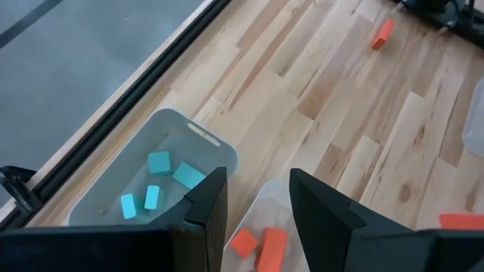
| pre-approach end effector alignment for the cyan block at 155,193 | Left: 13 centimeters, down: 12 centimeters. |
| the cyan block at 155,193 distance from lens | 32 centimeters. |
